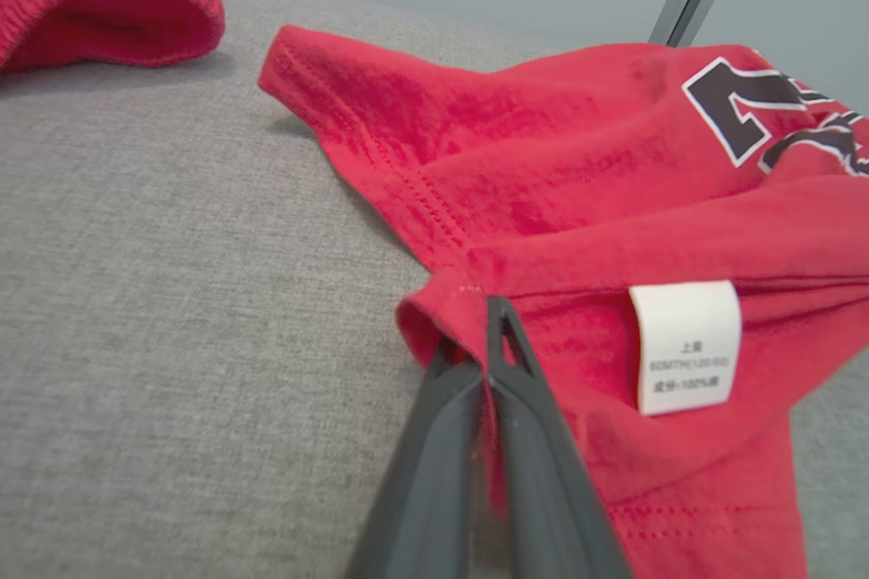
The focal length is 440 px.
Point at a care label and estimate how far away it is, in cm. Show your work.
Pixel: (687, 348)
Endpoints: (683, 283), (693, 408)
Apparent size = sqrt((693 - 683)^2 + (408 - 283)^2) = 125 px
Actual size: about 3.2 cm
Distance from the camera = focal length * actual size / apparent size = 440 * 3.2 / 125 = 11.3 cm
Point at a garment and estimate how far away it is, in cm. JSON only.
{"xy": [566, 159], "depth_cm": 14.7}
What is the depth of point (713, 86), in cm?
19.4
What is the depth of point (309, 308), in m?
0.117
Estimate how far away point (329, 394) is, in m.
0.104
